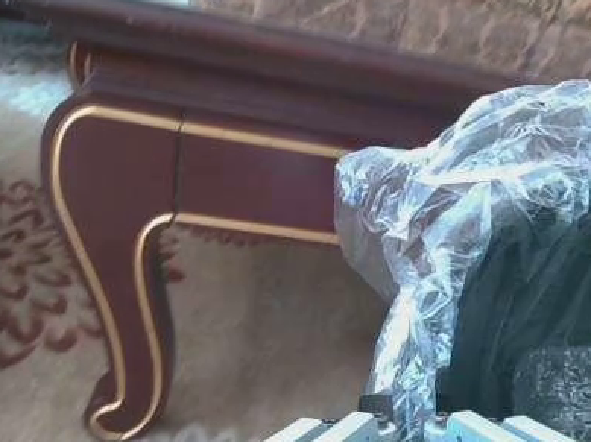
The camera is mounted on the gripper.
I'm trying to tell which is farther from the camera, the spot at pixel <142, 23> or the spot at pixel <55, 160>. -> The spot at pixel <55, 160>.
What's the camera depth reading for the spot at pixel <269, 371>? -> 0.846 m.
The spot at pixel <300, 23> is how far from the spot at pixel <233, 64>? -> 0.067 m.
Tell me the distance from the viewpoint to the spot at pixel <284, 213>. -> 0.569 m.
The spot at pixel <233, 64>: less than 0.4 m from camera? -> Nope.
